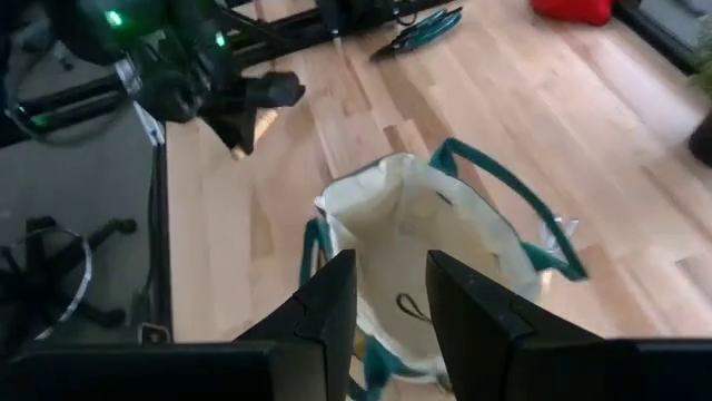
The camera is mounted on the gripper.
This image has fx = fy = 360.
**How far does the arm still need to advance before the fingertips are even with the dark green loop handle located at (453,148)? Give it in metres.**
0.214 m.

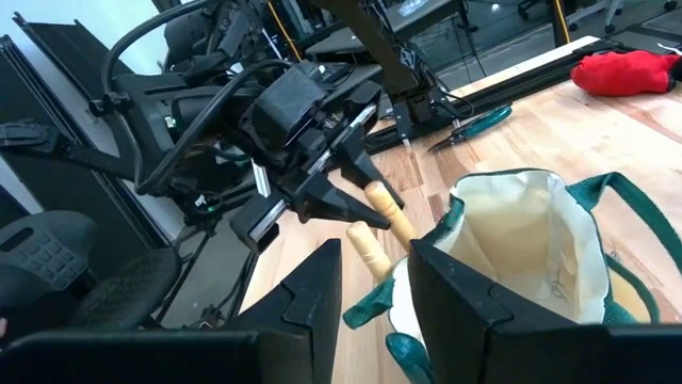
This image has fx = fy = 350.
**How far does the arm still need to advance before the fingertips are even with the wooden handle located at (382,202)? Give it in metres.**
0.170 m.

